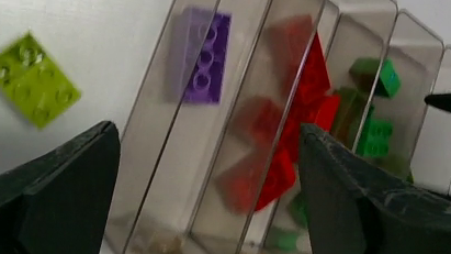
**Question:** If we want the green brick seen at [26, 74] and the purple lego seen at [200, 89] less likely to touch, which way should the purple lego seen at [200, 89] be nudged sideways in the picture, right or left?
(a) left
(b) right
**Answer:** b

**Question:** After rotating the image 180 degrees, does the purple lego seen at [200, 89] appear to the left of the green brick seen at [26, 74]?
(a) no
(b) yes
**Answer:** b

